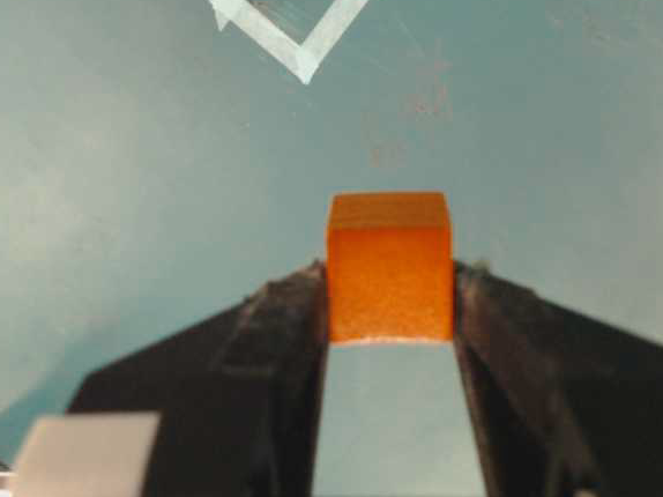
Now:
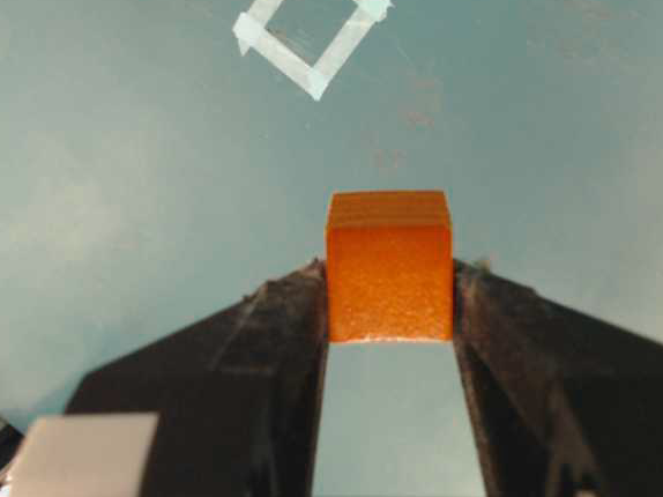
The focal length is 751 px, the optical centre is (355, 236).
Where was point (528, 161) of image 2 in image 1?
[548, 157]
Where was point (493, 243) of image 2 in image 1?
[506, 250]
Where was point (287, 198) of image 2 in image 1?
[271, 195]
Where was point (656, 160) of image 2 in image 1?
out of view
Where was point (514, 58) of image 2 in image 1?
[536, 38]
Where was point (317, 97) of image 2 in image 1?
[306, 81]
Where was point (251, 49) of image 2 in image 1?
[230, 23]
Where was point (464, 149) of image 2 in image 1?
[475, 143]
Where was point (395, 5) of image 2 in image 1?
out of view
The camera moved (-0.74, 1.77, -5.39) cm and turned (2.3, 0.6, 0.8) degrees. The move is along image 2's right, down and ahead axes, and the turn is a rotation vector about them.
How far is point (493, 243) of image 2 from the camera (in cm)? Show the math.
Same point in image 1: (506, 250)
Lens distortion: small
Without the rotation = (506, 250) rotated by (-2.3, -0.6, -0.8) degrees = (498, 278)
Parallax in y = 278 - 243 = 35 px
Pixels from centre = 278 - 236 = 42 px
Depth = (focal length × move down - pixels from centre × move ahead) / parallax = (751 × 1.77 - 42 × (-5.39)) / 35 = (1329.27 - (-226.38)) / 35 = 1555.65 / 35 = 44.4 cm
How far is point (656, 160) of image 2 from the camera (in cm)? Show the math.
Same point in image 1: out of view, so can't triangulate
Depth ≈ 41.6 cm
